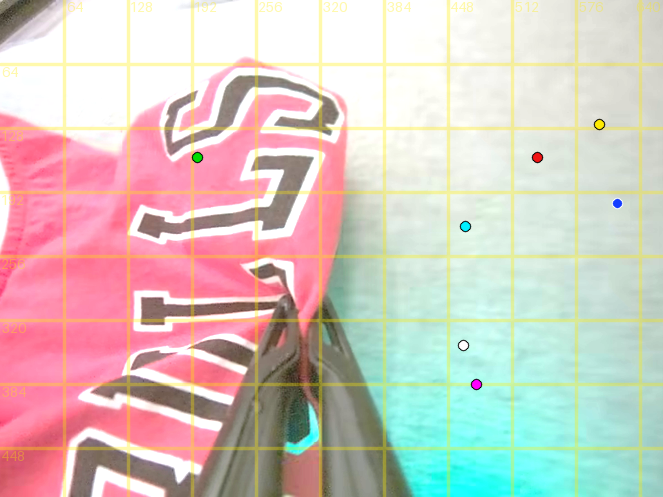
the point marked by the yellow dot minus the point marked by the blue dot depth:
0.02 meters
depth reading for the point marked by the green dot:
0.12 meters
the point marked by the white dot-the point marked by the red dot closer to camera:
The point marked by the white dot
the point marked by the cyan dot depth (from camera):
0.13 meters
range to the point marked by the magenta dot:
0.10 meters
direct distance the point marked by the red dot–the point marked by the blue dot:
0.03 meters
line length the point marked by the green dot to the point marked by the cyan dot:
0.10 meters
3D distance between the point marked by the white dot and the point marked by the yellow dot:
0.11 meters
